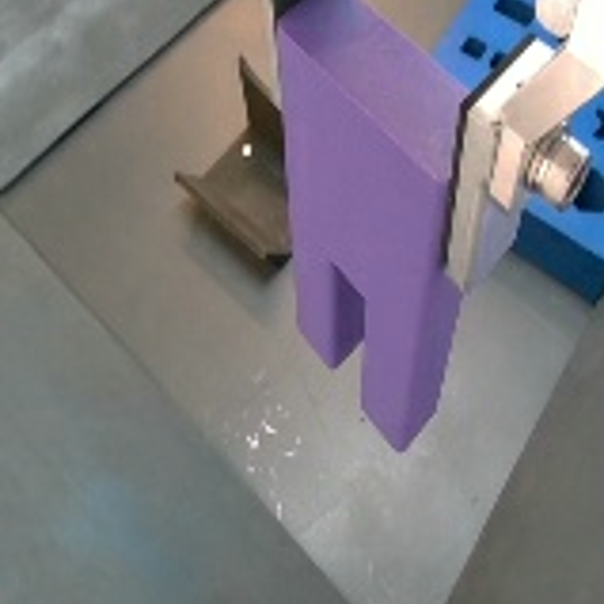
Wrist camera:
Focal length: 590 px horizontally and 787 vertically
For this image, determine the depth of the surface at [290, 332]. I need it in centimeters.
54

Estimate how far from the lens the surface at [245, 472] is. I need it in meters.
0.49

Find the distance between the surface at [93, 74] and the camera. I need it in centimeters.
67

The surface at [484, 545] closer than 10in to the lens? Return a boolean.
false

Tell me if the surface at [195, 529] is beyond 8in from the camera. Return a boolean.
true

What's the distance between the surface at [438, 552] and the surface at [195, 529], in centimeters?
18

